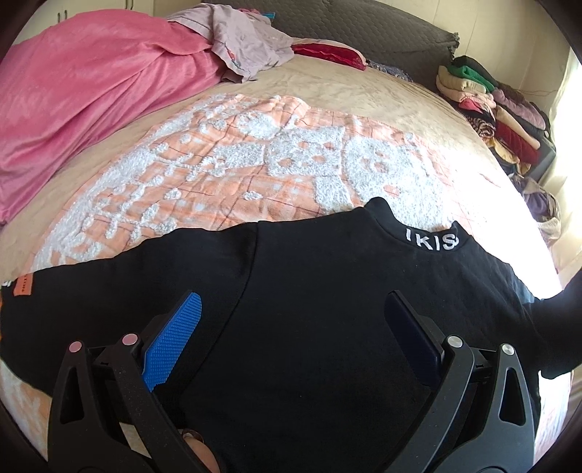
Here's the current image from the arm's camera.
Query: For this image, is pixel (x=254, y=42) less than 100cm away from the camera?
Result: Yes
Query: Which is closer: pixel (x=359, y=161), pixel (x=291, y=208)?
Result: Pixel (x=291, y=208)
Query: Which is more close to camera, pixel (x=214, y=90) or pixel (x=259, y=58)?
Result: Pixel (x=214, y=90)
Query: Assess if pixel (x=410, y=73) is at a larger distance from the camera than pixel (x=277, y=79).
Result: Yes
